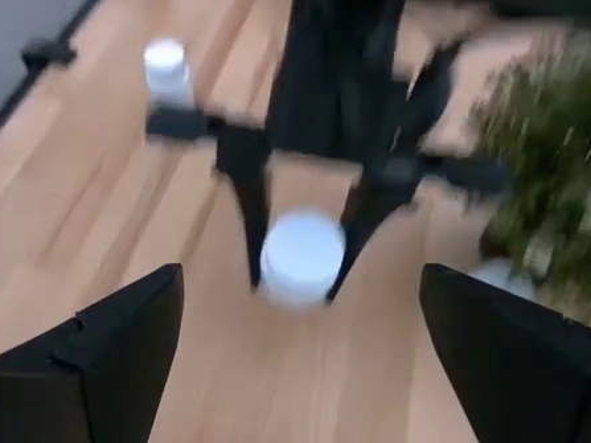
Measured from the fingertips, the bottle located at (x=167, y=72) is 312 mm away.
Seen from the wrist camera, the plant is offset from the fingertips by 147 mm right.
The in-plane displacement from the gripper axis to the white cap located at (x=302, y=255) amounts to 9 mm right and 35 mm down.
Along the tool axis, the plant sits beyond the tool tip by 119 mm.
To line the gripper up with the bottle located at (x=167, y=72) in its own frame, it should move 91 mm left and 34 mm up.
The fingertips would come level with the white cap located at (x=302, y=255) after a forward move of 82 mm.
